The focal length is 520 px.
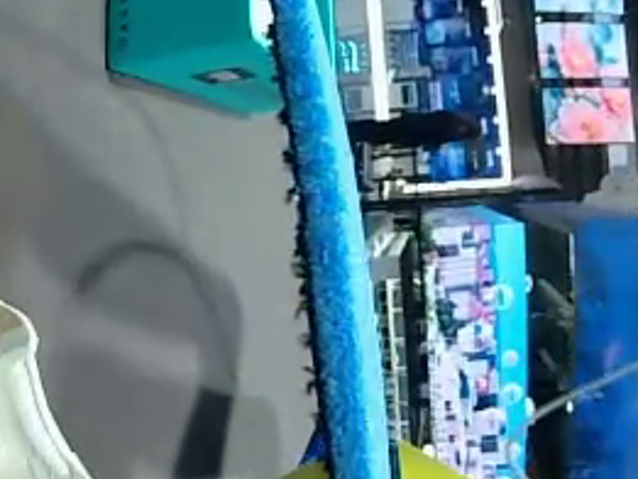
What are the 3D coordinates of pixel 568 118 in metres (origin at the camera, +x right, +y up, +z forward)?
(3.015, 1.529, 5.716)

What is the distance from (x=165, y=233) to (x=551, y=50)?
21.090ft

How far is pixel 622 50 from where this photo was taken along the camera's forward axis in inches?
212.48

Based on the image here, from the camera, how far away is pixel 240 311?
70.3 centimetres

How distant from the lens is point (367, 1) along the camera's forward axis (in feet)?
18.851

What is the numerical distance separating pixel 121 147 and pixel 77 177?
74mm

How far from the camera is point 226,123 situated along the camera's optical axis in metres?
0.687

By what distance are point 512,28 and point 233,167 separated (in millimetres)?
6191

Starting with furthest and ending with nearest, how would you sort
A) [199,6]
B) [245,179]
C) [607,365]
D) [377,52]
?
[377,52] → [607,365] → [245,179] → [199,6]

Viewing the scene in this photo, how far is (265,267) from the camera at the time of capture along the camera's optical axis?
0.816 meters

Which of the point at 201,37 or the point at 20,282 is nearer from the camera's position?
the point at 20,282

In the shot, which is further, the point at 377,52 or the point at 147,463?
the point at 377,52

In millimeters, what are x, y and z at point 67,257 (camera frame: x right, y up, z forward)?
(-193, -12, 362)

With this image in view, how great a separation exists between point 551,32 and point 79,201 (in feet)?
21.647

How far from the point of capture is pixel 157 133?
50.6 cm

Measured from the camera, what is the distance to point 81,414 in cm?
35.2

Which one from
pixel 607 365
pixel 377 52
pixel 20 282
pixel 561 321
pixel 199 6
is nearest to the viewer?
pixel 20 282

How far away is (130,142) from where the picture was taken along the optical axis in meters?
0.459

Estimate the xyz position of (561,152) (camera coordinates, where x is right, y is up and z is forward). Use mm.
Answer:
(2932, 1097, 5795)

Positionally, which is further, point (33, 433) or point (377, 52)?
point (377, 52)

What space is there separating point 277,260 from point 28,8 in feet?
2.050

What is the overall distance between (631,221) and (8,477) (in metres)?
2.602

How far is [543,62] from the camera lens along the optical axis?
18.811 feet
